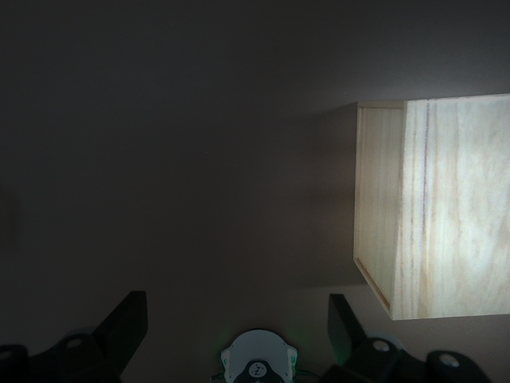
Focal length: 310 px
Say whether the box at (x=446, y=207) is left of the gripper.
No.
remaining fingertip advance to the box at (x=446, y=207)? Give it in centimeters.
28.5 centimetres.
